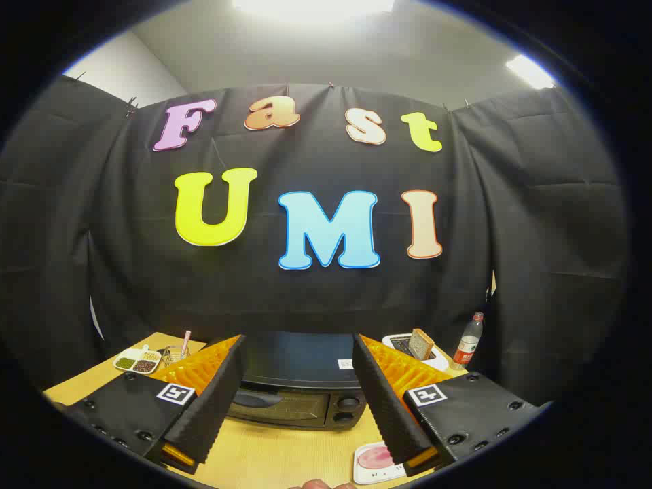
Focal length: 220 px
depth from camera for the bottle near [467, 340]
50.6 cm

depth from camera for the black toaster oven near [301, 387]
27.1 cm

depth from camera for the spot at pixel [382, 303]
75.2 cm

depth from camera for the spot at pixel [356, 91]
80.2 cm

depth from camera for the spot at pixel [460, 231]
80.1 cm

depth from camera for the spot at pixel [491, 207]
79.6 cm

